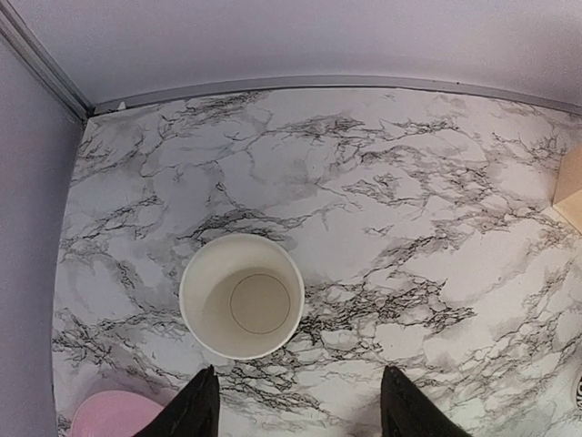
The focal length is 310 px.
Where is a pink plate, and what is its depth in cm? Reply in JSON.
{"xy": [114, 413], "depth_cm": 27.5}
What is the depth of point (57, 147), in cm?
38.5
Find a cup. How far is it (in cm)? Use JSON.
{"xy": [241, 286], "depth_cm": 31.5}
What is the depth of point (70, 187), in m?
0.377
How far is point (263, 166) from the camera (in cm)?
37.1
